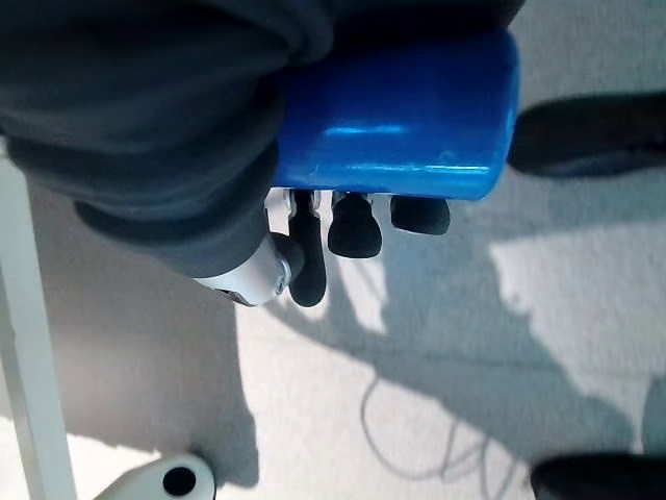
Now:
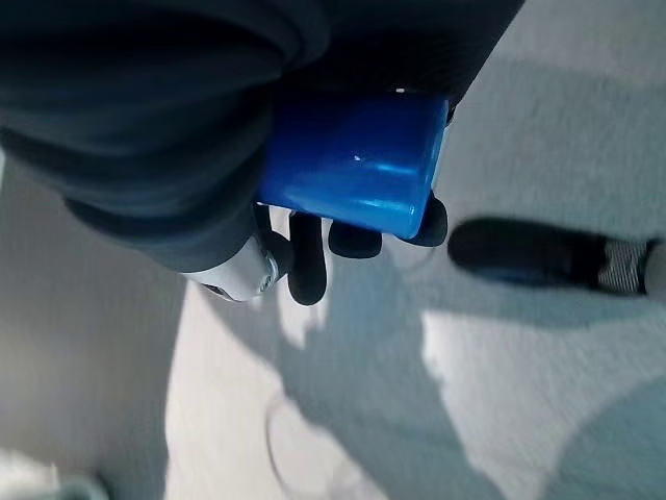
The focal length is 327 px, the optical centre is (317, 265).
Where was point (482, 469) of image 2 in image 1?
[579, 385]
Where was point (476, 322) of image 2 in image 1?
[550, 231]
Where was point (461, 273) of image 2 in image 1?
[526, 181]
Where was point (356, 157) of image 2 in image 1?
moved
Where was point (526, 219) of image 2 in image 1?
[595, 95]
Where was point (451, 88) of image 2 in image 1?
on the gripper
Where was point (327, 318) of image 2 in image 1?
[379, 264]
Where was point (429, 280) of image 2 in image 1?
[487, 197]
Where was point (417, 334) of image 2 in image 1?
[484, 260]
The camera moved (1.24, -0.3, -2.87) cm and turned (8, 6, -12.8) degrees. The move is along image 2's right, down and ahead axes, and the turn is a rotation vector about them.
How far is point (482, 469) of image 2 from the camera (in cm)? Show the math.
Same point in image 1: (579, 385)
Lens distortion: small
Without the rotation = (579, 385) rotated by (-8, -6, 12.8) degrees = (507, 482)
Parallax in x = 507 - 482 = 25 px
Pixels from centre = 507 - 317 = 190 px
Depth = (focal length × move right - pixels from centre × move ahead) / parallax = (327 × 1.24 - 190 × (-2.87)) / 25 = (405.48 - (-545.3)) / 25 = 950.78 / 25 = 38.0 cm
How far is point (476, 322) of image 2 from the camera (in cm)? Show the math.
Same point in image 1: (550, 231)
Lens distortion: small
Without the rotation = (550, 231) rotated by (-8, -6, 12.8) degrees = (500, 323)
Parallax in x = 500 - 476 = 24 px
Pixels from centre = 500 - 317 = 183 px
Depth = (focal length × move right - pixels from centre × move ahead) / parallax = (327 × 1.24 - 183 × (-2.87)) / 24 = (405.48 - (-525.21)) / 24 = 930.69 / 24 = 38.8 cm
